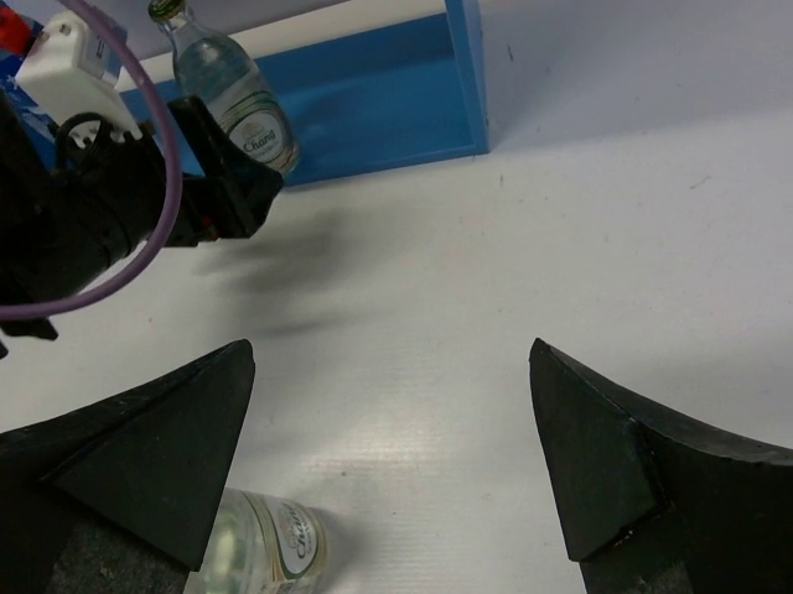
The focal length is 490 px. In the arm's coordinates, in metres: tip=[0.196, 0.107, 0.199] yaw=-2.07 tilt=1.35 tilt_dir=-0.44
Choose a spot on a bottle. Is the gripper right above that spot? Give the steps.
Bottle: at (213, 68)
Where the gripper would land: (483, 454)
Offset right in the picture ≈ -0.170 m
Offset up in the picture ≈ 0.273 m
Picture right, in the arm's axes = (cos(yaw), sin(yaw)) = (cos(-2.07), sin(-2.07)) = (-0.479, -0.878)
Picture up, in the arm's axes = (-sin(yaw), cos(yaw)) = (0.878, -0.479)
Move = offset right · picture right + offset up · picture up = -0.170 · (-0.479, -0.878) + 0.273 · (0.878, -0.479) = (0.321, 0.018) m
Goal = tip + move = (0.196, 0.107) + (0.321, 0.018) = (0.517, 0.125) m
Length of the move = √(0.321² + 0.018²) = 0.322 m
Lined up (within 0.02 m)? 0.322 ≥ 0.02, so no
